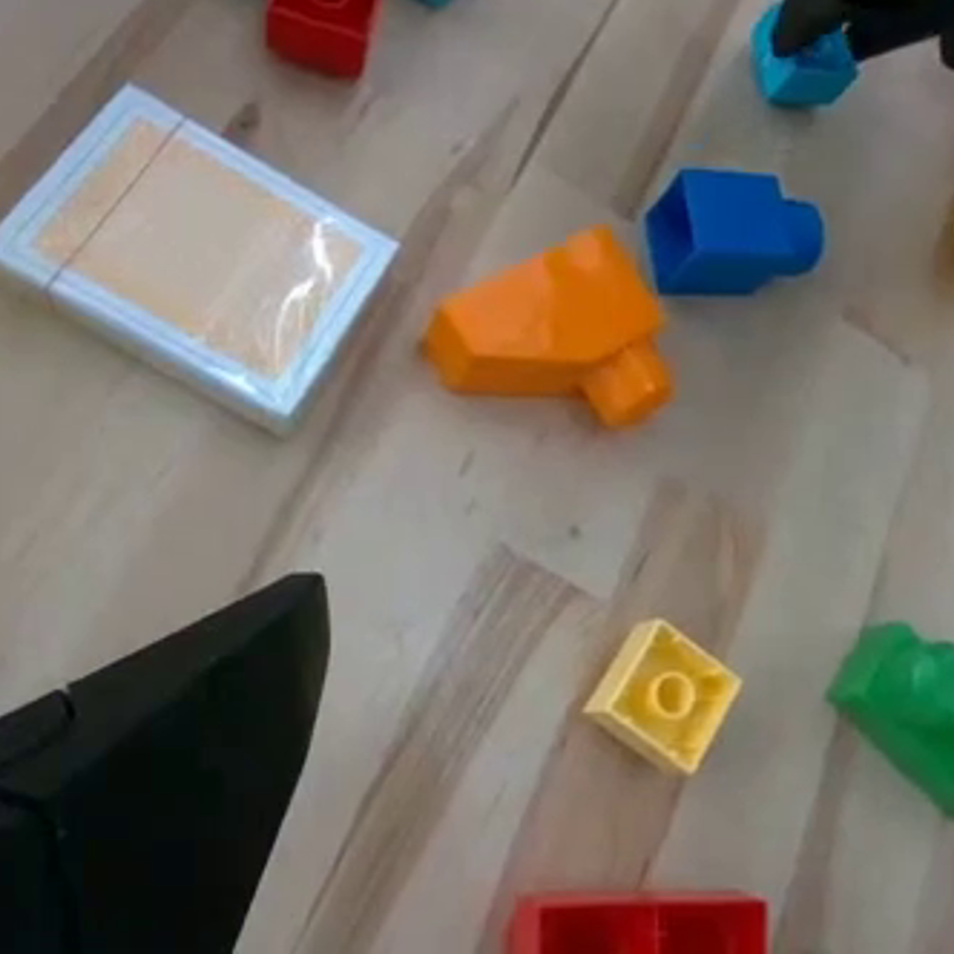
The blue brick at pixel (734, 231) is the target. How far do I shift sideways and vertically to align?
right by 0.042 m, then up by 0.017 m
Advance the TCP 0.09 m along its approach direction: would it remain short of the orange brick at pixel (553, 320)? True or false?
true
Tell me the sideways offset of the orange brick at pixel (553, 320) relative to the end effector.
left by 0.017 m
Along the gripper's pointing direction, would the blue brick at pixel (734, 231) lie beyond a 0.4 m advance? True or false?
false
